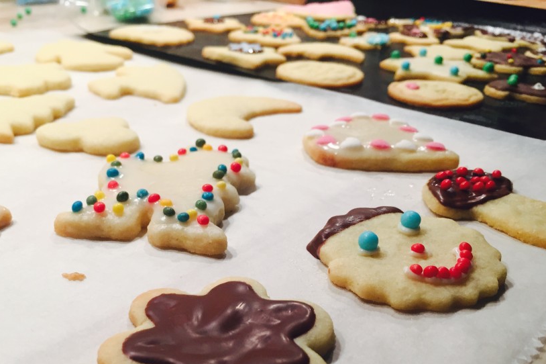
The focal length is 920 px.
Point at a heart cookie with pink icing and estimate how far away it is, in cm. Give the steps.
Pixel: (375, 146)
Opposite edges: (304, 138), (457, 154)
Size in pixels = √((457 − 304)² + (154 − 138)²) = 154 px
Physical size ≈ 5.6 cm
Distance = focal length × physical size ÷ size in pixels = 920 × 5.6 ÷ 154 = 33.5 cm
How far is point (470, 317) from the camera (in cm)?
25.4
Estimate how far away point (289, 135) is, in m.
0.369
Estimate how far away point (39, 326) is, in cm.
24.8
